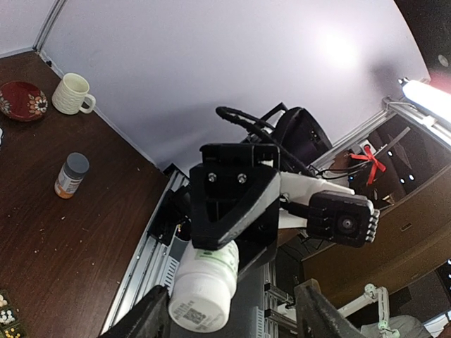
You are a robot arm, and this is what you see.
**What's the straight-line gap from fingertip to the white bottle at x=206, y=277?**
It's 0.017 metres.

